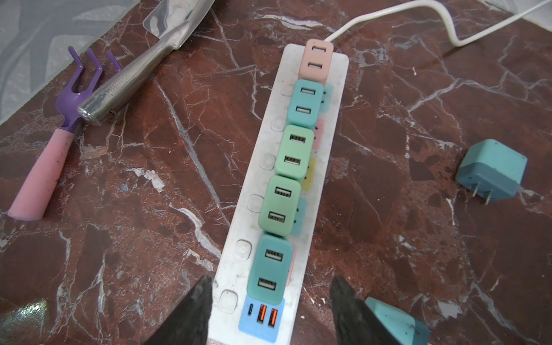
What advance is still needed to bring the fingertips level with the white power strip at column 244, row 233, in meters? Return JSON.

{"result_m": 0.079}

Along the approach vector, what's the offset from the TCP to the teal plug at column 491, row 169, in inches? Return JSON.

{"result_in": 4.5}

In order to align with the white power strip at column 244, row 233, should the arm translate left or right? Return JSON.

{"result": "left"}

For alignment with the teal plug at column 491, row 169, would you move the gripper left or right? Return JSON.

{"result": "right"}

